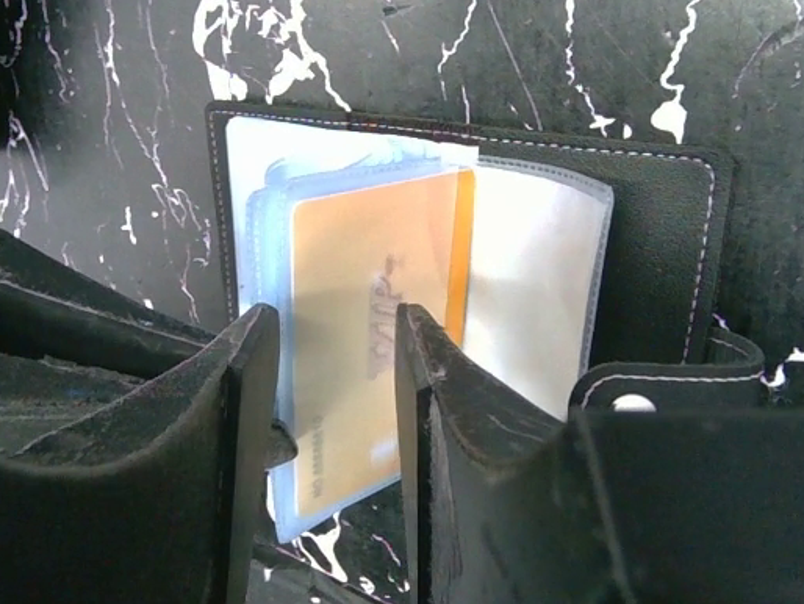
1. How far past the fingertips, in the pointing direction, is the gold credit card near column 379, row 238? Give it in inches.
0.8 in.
2. How far to the left or right of where the gripper is pointing is the gold credit card near column 379, row 238? Give it in inches.
Right 0.4 in.
